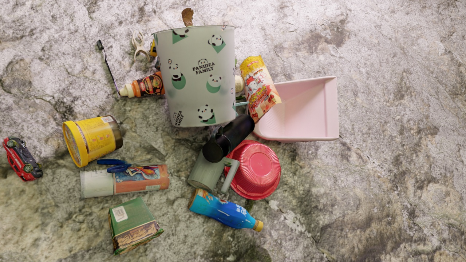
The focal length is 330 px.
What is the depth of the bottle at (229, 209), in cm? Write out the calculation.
Edges: (190, 197), (262, 228)
Real size parallel to the image plane ≈ 21.8 cm
Size in pixels = √((262 − 190)² + (228 − 197)²) = 78 px
Distance = focal length × real size / size in pixels = 330 × 21.8 / 78 = 92.2 cm
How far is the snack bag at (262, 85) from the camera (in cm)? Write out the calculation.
Edges: (244, 59), (267, 111)
Real size parallel to the image plane ≈ 18.1 cm
Size in pixels = √((267 − 244)² + (111 − 59)²) = 57 px
Distance = focal length × real size / size in pixels = 330 × 18.1 / 57 = 104.8 cm
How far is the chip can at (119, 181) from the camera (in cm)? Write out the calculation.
Edges: (80, 185), (168, 177)
Real size parallel to the image plane ≈ 22.8 cm
Size in pixels = √((168 − 80)² + (185 − 177)²) = 88 px
Distance = focal length × real size / size in pixels = 330 × 22.8 / 88 = 85.5 cm
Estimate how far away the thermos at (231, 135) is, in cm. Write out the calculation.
Edges: (205, 158), (251, 116)
Real size parallel to the image plane ≈ 17.6 cm
Size in pixels = √((251 − 205)² + (158 − 116)²) = 62 px
Distance = focal length × real size / size in pixels = 330 × 17.6 / 62 = 93.7 cm
